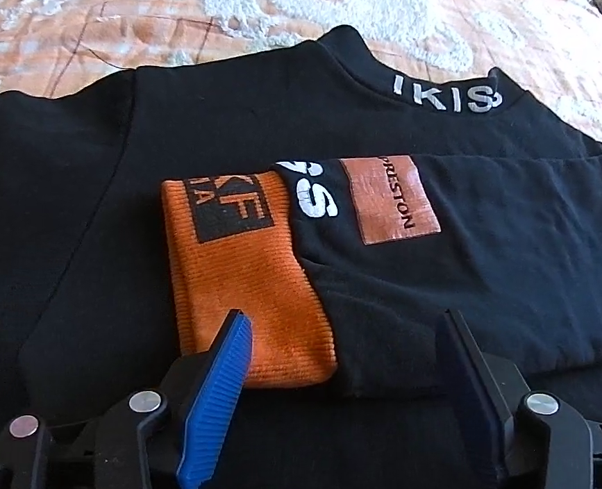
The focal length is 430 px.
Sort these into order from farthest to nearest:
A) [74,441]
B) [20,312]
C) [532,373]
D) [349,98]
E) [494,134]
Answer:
[494,134] > [349,98] > [532,373] > [20,312] > [74,441]

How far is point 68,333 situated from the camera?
0.131 m

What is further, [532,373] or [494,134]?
[494,134]

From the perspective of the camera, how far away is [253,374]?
0.438ft

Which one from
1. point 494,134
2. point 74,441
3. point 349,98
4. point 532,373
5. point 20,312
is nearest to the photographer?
point 74,441

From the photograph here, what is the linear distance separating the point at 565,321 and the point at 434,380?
0.320 ft

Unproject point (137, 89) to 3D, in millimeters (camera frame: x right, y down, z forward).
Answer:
(-81, -73, 187)

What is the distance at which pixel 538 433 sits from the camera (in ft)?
0.205

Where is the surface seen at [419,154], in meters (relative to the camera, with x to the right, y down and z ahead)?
(0.064, -0.048, 0.222)

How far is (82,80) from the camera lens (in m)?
0.204

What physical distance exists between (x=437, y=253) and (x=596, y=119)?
28.9cm

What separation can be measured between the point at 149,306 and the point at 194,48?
0.538ft

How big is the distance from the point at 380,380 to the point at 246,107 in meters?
0.141

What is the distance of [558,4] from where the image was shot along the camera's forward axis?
0.507 m

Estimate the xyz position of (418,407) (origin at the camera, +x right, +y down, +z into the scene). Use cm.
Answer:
(4.4, 6.3, 15.3)

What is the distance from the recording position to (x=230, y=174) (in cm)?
17.4

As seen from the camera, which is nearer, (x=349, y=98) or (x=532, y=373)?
(x=532, y=373)

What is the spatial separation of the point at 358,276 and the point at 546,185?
15.8 centimetres

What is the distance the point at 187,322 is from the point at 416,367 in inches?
3.34

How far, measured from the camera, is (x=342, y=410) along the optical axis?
14.7cm

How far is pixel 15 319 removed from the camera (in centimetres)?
12.7

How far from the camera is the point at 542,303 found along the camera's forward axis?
0.195 m
